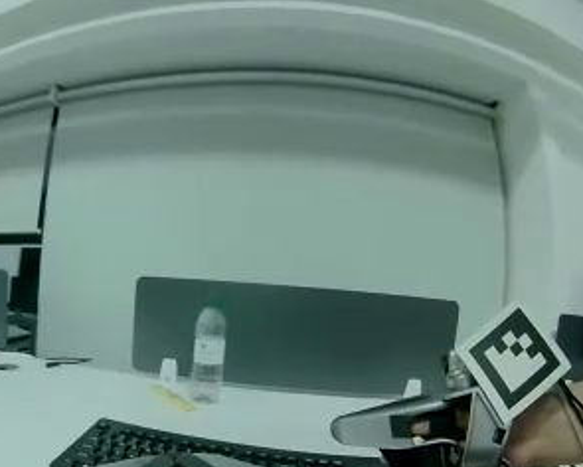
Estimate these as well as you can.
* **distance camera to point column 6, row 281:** 56.2 centimetres
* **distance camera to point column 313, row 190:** 103.5 centimetres
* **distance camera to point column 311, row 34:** 94.6 centimetres
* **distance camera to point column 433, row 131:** 115.2 centimetres
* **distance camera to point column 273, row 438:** 42.2 centimetres
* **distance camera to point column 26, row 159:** 91.5 centimetres
